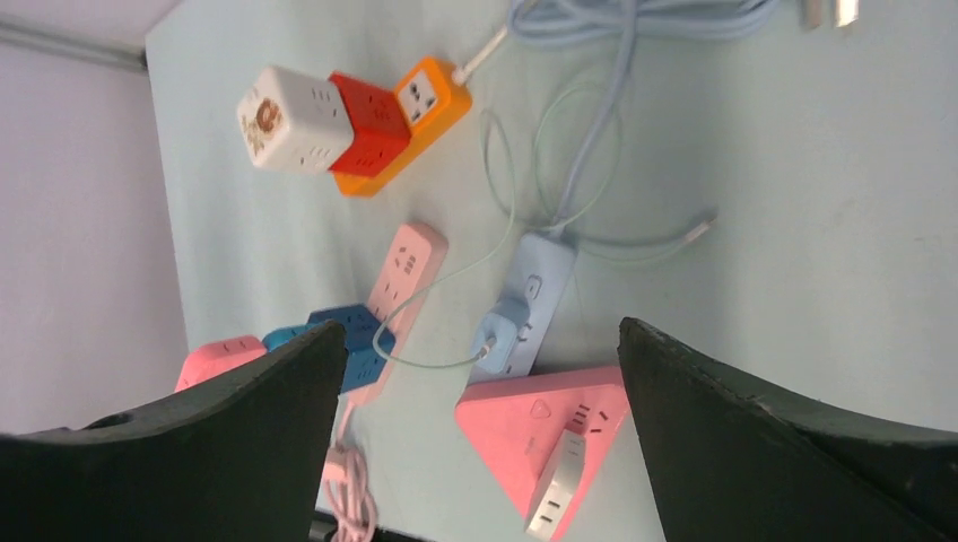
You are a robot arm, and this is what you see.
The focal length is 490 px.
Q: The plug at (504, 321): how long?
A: 57 mm.
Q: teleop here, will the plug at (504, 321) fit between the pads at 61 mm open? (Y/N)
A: Y.
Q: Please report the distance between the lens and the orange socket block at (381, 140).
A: 396 mm.
